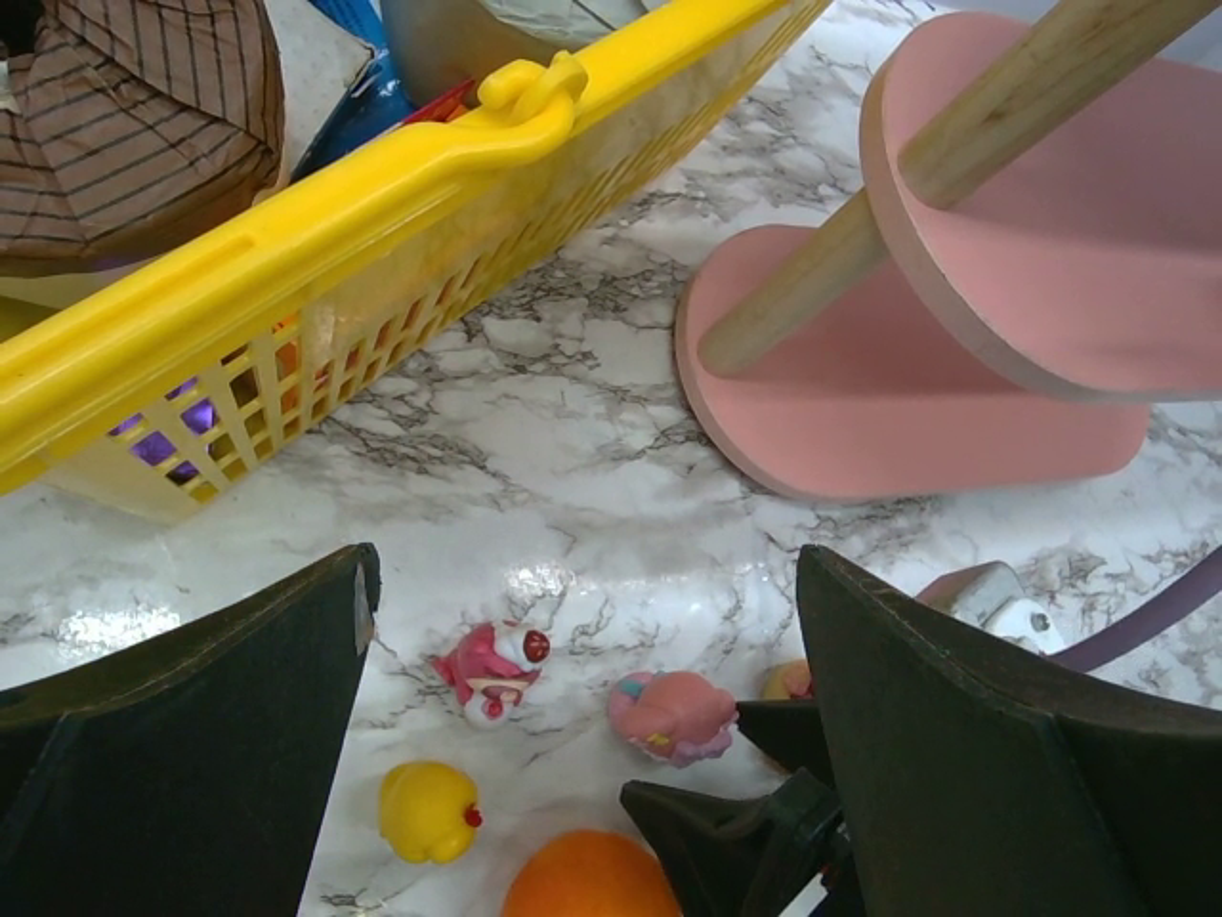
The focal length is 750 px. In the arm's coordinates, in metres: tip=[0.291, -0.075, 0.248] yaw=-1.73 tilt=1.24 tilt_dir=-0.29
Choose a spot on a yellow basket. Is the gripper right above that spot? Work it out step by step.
Yellow basket: pixel (273, 316)
Going straight down, the gripper lands at: (426, 658)
Gap right in the picture ≈ -0.064 m
Gap up in the picture ≈ 0.045 m
Picture right, in the arm's axes = (cos(yaw), sin(yaw)) = (cos(-1.73), sin(-1.73)) = (-0.159, -0.987)
Picture up, in the arm's axes = (-sin(yaw), cos(yaw)) = (0.987, -0.159)
Move = gap right × picture right + gap up × picture up = -0.064 × (-0.159, -0.987) + 0.045 × (0.987, -0.159) = (0.055, 0.056) m
Goal = tip + move = (0.291, -0.075) + (0.055, 0.056) = (0.346, -0.019) m
Distance to move = √(0.055² + 0.056²) = 0.078 m
Lined up (within 0.02 m)? 0.078 ≥ 0.02, so no
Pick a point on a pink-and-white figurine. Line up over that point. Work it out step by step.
Pink-and-white figurine: pixel (493, 663)
Going straight down, the gripper lands at: (426, 658)
Gap right in the picture ≈ 0.021 m
Gap up in the picture ≈ -0.006 m
Picture right, in the arm's axes = (cos(yaw), sin(yaw)) = (cos(-1.73), sin(-1.73)) = (-0.159, -0.987)
Picture up, in the arm's axes = (-sin(yaw), cos(yaw)) = (0.987, -0.159)
Move = gap right × picture right + gap up × picture up = 0.021 × (-0.159, -0.987) + (-0.006) × (0.987, -0.159) = (-0.009, -0.020) m
Goal = tip + move = (0.291, -0.075) + (-0.009, -0.020) = (0.282, -0.095) m
Distance to move = √((-0.009)² + (-0.020)²) = 0.022 m
Already lined up (within 0.02 m)? 0.022 ≥ 0.02, so no
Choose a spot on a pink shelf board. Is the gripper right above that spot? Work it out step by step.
Pink shelf board: pixel (1075, 272)
Going straight down, the gripper lands at: (426, 658)
Gap right in the picture ≈ 0.218 m
Gap up in the picture ≈ 0.141 m
Picture right, in the arm's axes = (cos(yaw), sin(yaw)) = (cos(-1.73), sin(-1.73)) = (-0.159, -0.987)
Picture up, in the arm's axes = (-sin(yaw), cos(yaw)) = (0.987, -0.159)
Move = gap right × picture right + gap up × picture up = 0.218 × (-0.159, -0.987) + 0.141 × (0.987, -0.159) = (0.105, -0.238) m
Goal = tip + move = (0.291, -0.075) + (0.105, -0.238) = (0.396, -0.313) m
Distance to move = √(0.105² + (-0.238)²) = 0.260 m
Lined up (within 0.02 m)? 0.260 ≥ 0.02, so no
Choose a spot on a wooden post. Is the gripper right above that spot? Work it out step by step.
Wooden post: pixel (1089, 42)
Going straight down, the gripper lands at: (426, 658)
Gap right in the picture ≈ 0.137 m
Gap up in the picture ≈ 0.154 m
Picture right, in the arm's axes = (cos(yaw), sin(yaw)) = (cos(-1.73), sin(-1.73)) = (-0.159, -0.987)
Picture up, in the arm's axes = (-sin(yaw), cos(yaw)) = (0.987, -0.159)
Move = gap right × picture right + gap up × picture up = 0.137 × (-0.159, -0.987) + 0.154 × (0.987, -0.159) = (0.130, -0.160) m
Goal = tip + move = (0.291, -0.075) + (0.130, -0.160) = (0.421, -0.235) m
Distance to move = √(0.130² + (-0.160)²) = 0.206 m
Lined up (within 0.02 m)? 0.206 ≥ 0.02, so no
